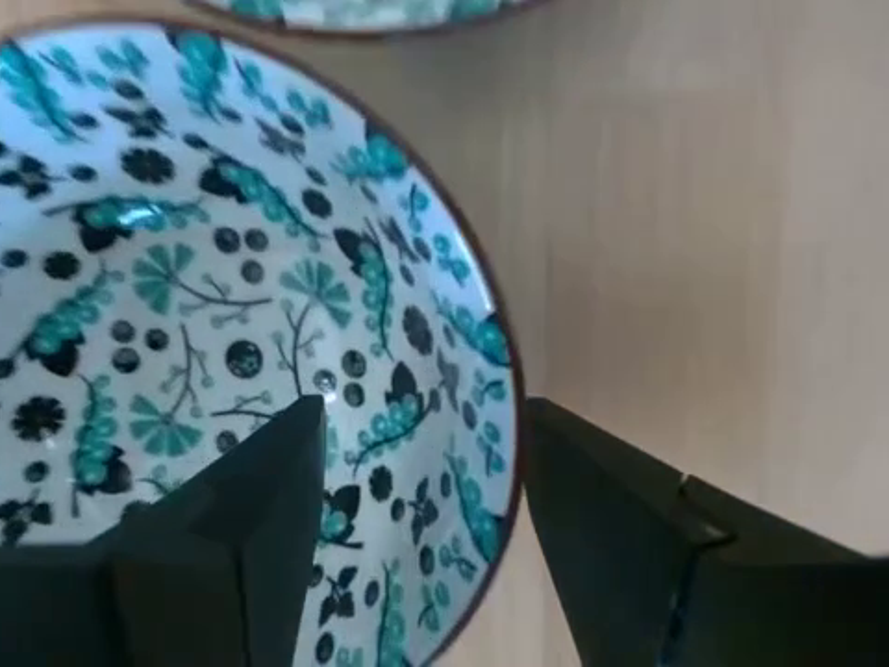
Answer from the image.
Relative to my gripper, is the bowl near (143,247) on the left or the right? left
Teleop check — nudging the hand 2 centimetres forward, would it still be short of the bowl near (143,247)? Yes.
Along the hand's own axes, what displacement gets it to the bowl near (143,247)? 6.4 centimetres to the left; 2.4 centimetres up; 4.3 centimetres forward.
